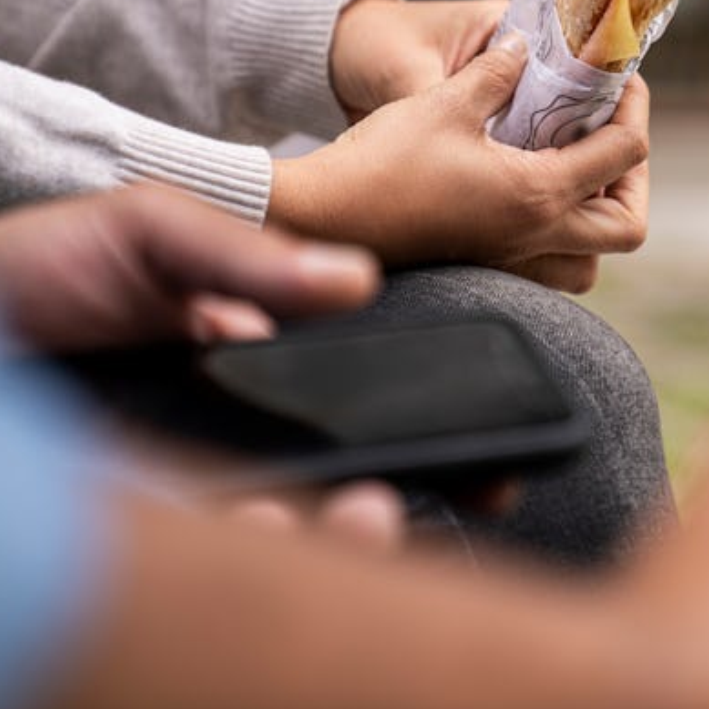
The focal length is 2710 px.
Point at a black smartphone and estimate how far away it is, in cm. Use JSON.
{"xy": [347, 403], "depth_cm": 83.7}
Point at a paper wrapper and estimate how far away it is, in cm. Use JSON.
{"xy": [553, 64], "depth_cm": 111.1}
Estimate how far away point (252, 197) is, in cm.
107.2
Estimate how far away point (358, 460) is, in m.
0.809
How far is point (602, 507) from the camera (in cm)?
101.2
